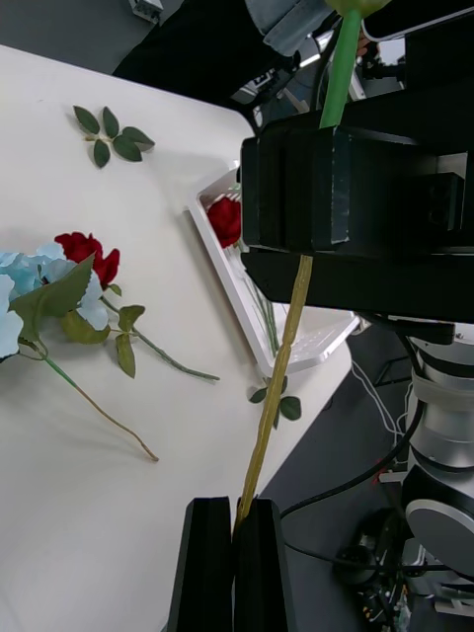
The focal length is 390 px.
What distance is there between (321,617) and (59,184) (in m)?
2.103

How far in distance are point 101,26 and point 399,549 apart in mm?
3157

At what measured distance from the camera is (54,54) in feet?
5.236

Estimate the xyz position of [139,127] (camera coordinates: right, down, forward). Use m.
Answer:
(-0.165, -0.328, 0.668)

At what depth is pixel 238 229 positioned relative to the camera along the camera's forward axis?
0.688 m

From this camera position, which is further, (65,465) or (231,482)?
(231,482)

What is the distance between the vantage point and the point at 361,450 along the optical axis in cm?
255.9

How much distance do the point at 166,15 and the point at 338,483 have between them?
117.96 inches

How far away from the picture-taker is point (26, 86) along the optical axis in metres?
0.513

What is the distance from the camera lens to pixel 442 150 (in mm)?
111

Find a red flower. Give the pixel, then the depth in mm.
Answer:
(226, 219), 680 mm

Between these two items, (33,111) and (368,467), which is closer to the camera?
(33,111)

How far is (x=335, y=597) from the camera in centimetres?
187.8

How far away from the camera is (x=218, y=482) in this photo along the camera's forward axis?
1.806 ft

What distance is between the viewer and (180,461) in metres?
0.513

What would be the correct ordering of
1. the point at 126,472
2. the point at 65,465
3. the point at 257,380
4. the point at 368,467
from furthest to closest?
1. the point at 368,467
2. the point at 257,380
3. the point at 126,472
4. the point at 65,465

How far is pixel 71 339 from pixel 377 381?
2.942 m

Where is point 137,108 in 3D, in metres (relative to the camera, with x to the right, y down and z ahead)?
(-0.172, -0.369, 0.680)
